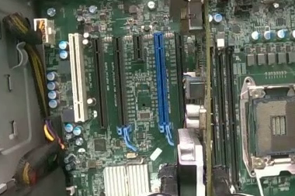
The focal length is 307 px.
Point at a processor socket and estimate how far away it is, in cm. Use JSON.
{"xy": [278, 122], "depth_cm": 31.4}
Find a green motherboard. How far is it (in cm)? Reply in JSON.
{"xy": [121, 35], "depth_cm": 30.9}
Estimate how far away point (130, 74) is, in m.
0.31
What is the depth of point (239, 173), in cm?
31.4
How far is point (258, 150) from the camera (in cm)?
31.2
